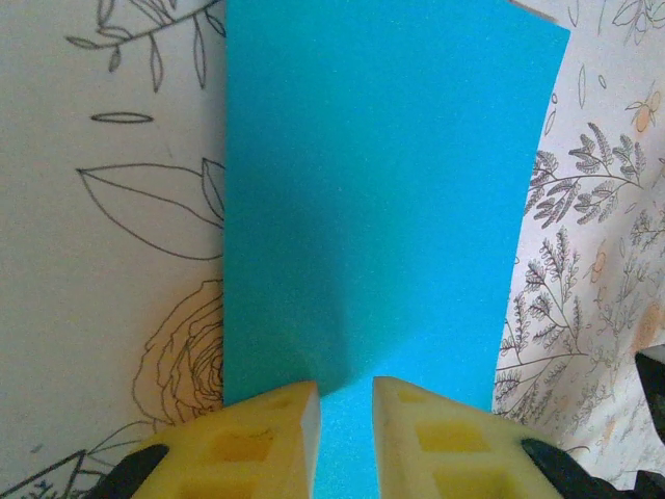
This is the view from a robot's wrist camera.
[request] Say whether point [414, 320] sits closer to the lens than point [565, 289] does. Yes or no?
[reply] yes
[request] At what distance from the camera does the paper at [374, 187] appear? (Unit: cm)
[reply] 8.8 cm
[request] How far from the camera would you say point [215, 336] is? (Unit: cm)
[reply] 7.5 cm
[request] camera to point [208, 289] distance pls
(Unit: cm)
[reply] 7.2 cm
[request] In three-dimensional space, how far apart are the paper at [374, 187] and point [210, 167]? (Unit: cm)
[reply] 3.6 cm
